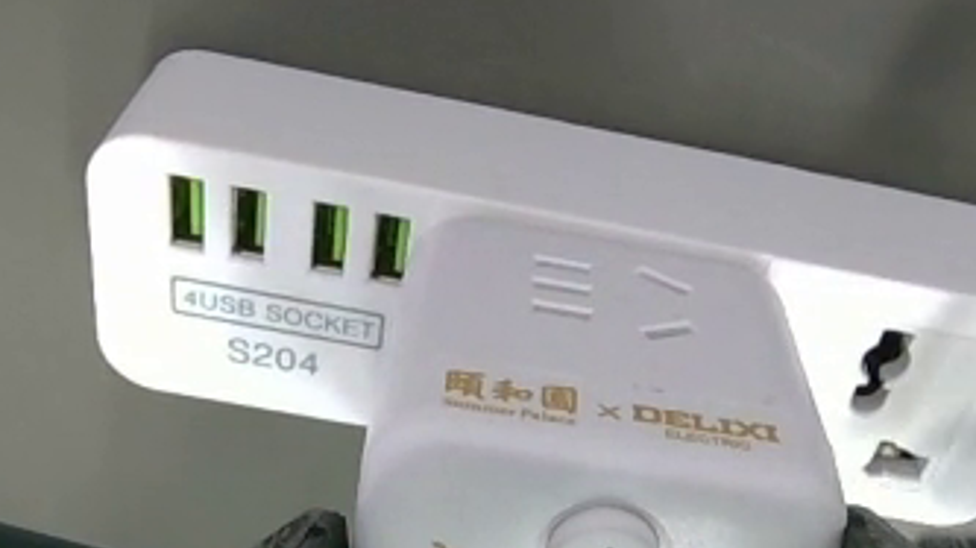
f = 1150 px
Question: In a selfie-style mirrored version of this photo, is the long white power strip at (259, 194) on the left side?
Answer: no

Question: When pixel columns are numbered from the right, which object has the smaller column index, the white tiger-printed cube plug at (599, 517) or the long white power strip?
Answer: the white tiger-printed cube plug

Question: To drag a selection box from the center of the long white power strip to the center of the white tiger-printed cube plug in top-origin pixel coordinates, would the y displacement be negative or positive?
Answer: positive

